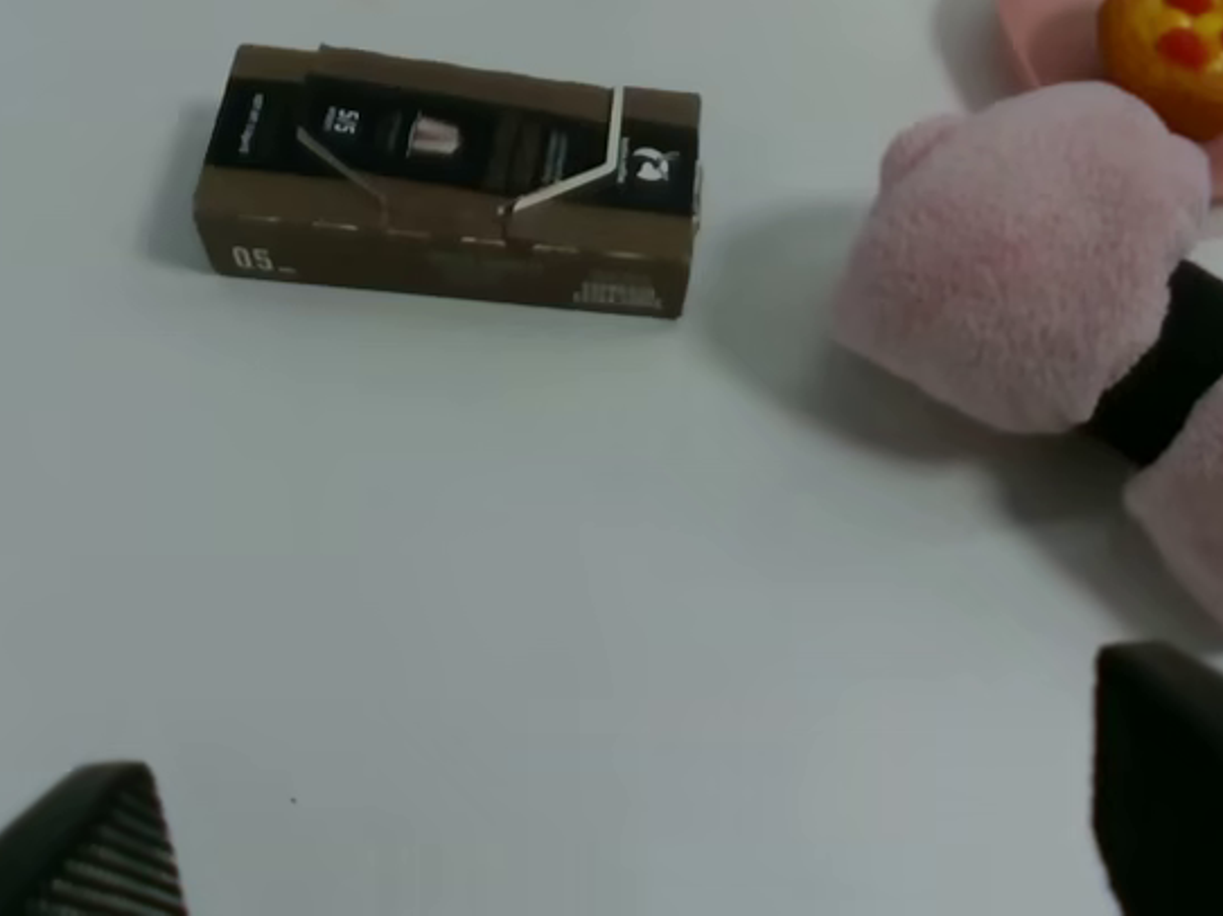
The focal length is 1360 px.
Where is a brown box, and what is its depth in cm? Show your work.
Location: (359, 170)
Edge pixels: (208, 155), (698, 202)
Size in pixels = √((698 - 208)² + (202 - 155)²) = 492 px
Physical size ≈ 15.2 cm
Distance from the camera = focal length × physical size / size in pixels = 1360 × 15.2 / 492 = 42.0 cm
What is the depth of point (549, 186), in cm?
42.6
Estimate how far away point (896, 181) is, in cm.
39.0
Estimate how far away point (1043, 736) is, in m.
0.386
